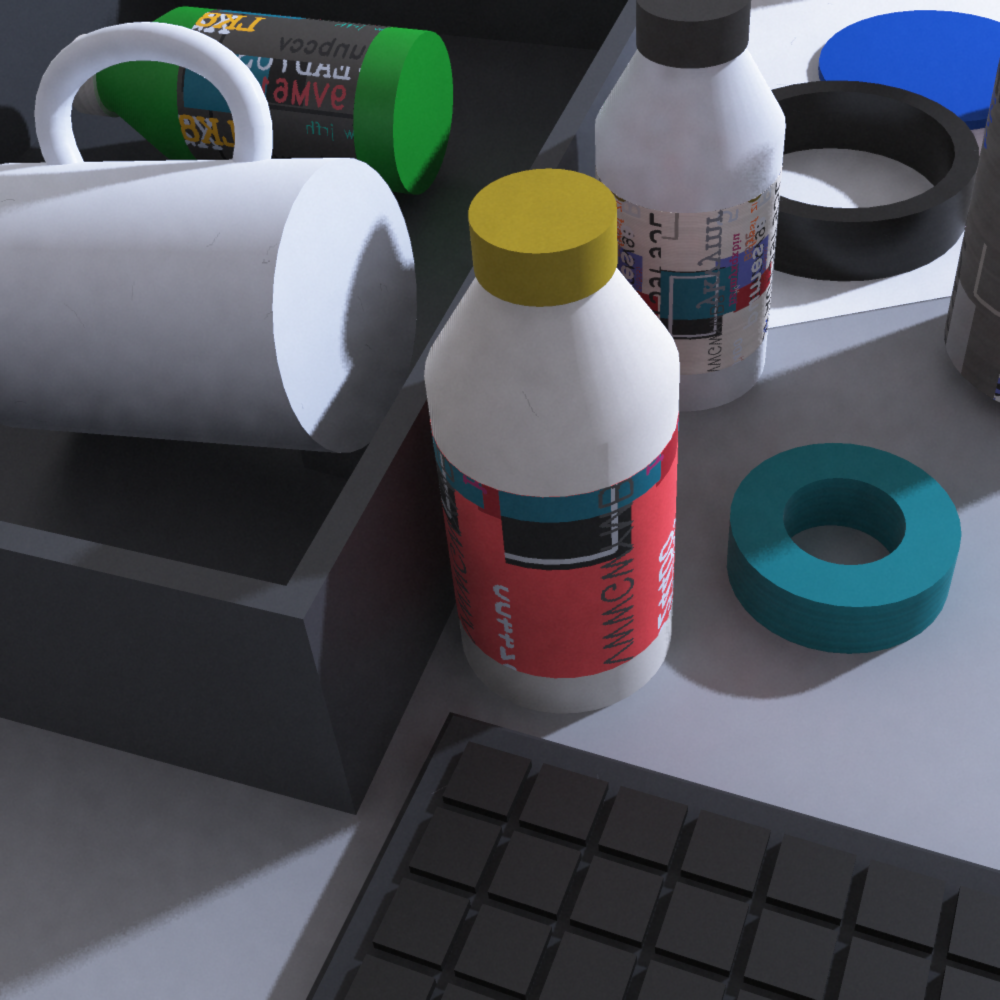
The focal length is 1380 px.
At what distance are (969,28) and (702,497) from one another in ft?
0.968

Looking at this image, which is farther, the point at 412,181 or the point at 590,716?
the point at 412,181

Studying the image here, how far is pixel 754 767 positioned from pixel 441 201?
26.4cm

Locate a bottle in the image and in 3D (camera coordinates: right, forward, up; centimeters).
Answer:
[556,451], at (1.2, 28.7, 1.0)

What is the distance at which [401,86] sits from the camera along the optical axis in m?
0.474

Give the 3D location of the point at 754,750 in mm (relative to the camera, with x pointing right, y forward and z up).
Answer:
(63, 341, -62)

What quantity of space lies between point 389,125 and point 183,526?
0.163 m

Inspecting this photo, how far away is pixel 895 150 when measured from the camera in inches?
20.28

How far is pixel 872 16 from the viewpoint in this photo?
0.597m

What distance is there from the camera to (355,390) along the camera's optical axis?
37.9 centimetres

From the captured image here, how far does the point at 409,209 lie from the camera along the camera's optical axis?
1.680ft

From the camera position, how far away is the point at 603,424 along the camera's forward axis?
0.940ft

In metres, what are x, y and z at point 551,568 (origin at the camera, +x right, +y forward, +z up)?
(0.012, 0.313, -0.016)

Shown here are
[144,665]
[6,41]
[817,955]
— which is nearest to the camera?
[817,955]

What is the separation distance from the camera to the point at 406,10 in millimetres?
604

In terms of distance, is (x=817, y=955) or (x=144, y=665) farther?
(x=144, y=665)

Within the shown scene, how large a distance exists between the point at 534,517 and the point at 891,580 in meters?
0.106

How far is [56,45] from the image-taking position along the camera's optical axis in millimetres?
567
